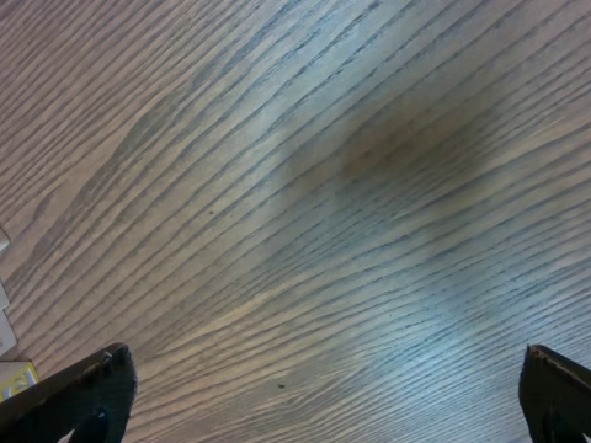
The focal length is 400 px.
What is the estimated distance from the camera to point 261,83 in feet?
0.668

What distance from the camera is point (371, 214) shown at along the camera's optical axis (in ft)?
0.701

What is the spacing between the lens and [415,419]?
251 mm

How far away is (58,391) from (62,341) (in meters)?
0.250

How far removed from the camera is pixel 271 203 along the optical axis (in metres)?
0.223

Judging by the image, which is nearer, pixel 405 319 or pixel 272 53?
pixel 272 53

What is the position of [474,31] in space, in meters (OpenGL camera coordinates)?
(0.082, 0.087, -0.176)

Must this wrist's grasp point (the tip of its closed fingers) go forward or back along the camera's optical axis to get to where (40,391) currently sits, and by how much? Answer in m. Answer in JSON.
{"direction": "back", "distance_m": 0.023}

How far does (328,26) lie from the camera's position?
0.619 ft

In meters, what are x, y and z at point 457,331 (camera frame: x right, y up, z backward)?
(0.094, -0.064, -0.225)

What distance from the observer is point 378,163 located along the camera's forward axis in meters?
0.204

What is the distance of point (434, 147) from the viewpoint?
19.6cm

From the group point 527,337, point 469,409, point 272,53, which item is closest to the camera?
point 272,53

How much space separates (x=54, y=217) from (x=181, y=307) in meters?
0.094

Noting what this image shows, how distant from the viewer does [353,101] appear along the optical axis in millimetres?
197

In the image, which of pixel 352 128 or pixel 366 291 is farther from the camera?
pixel 366 291

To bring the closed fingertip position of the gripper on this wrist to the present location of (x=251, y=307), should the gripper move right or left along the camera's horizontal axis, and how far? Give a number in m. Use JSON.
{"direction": "left", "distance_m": 0.033}

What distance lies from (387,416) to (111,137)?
0.781 feet

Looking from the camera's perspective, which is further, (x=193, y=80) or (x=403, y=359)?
(x=403, y=359)

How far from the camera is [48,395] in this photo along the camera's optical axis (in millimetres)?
71

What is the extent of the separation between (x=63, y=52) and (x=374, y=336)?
234 millimetres

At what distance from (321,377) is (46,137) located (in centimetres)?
21.8

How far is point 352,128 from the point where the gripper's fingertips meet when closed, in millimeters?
136

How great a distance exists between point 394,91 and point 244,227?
4.30 inches

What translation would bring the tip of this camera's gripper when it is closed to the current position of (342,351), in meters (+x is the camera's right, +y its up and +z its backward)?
(0.022, -0.046, -0.150)

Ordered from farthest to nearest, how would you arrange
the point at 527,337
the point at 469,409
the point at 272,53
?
the point at 469,409 > the point at 527,337 > the point at 272,53

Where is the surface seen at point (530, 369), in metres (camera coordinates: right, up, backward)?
(0.054, -0.034, -0.087)
